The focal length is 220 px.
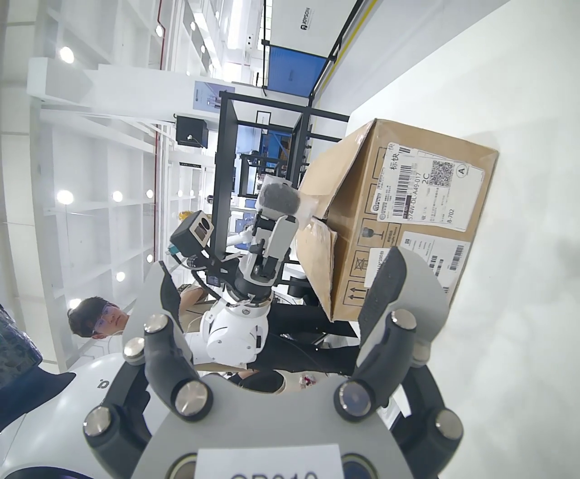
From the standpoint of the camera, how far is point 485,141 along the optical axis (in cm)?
25.3

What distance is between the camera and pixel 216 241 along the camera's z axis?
3.317ft

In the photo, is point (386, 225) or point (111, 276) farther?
point (111, 276)

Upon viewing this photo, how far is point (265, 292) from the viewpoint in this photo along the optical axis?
0.31 metres

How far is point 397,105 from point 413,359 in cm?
54.8

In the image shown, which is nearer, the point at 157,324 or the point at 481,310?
the point at 157,324

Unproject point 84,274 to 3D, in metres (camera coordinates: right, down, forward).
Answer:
(-3.574, 0.669, 3.760)

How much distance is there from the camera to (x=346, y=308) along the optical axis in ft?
0.90

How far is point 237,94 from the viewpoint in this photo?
83.5cm

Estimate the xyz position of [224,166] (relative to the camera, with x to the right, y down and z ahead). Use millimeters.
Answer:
(-272, -307, 963)

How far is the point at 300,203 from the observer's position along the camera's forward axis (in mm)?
321

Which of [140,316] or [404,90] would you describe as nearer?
[140,316]

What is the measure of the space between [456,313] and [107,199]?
17.195 ft

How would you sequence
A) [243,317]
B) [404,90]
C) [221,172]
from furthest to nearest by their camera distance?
[221,172] > [404,90] > [243,317]

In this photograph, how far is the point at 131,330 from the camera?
3.12 inches

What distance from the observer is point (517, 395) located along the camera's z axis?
0.597 feet

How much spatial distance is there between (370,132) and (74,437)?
582mm

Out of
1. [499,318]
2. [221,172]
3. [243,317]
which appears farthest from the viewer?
[221,172]

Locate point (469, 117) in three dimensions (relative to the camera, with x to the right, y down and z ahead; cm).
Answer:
(24.8, -16.0, 27.6)

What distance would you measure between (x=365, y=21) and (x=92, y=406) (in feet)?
11.54

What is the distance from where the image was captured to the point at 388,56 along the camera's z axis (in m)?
1.73

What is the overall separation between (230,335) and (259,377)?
2.940 ft

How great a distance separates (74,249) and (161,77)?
3115 mm
